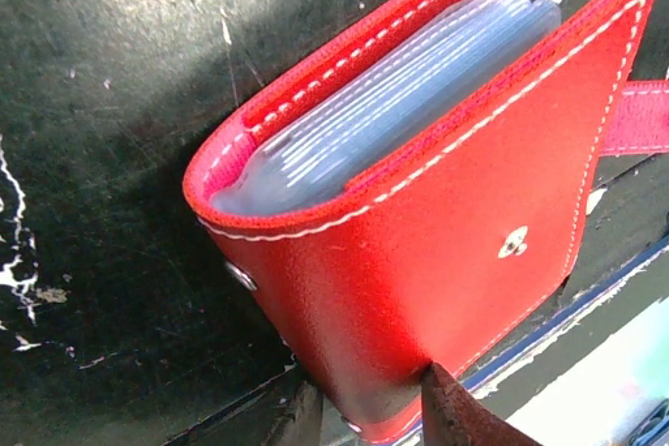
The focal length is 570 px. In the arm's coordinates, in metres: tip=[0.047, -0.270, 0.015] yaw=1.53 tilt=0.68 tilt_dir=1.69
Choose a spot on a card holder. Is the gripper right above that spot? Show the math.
Card holder: pixel (395, 274)
Where the gripper would land: (366, 363)
Error right in the image ≈ -0.012 m (measured in the arm's xy plane; from this camera angle, the point appears right of the landing spot)
Error up in the image ≈ 0.056 m
Image right, in the arm's axes = (cos(yaw), sin(yaw)) = (cos(1.53), sin(1.53)) = (0.041, 0.999)
Image up, in the arm's axes = (-sin(yaw), cos(yaw)) = (-0.999, 0.041)
Move = error right · image right + error up · image up = -0.012 · (0.041, 0.999) + 0.056 · (-0.999, 0.041) = (-0.056, -0.010) m
New position = tip + move = (0.047, -0.270) + (-0.056, -0.010) = (-0.009, -0.280) m
Length of the move = √((-0.056)² + (-0.010)²) = 0.057 m
Lined up (within 0.02 m)? 0.057 ≥ 0.02, so no
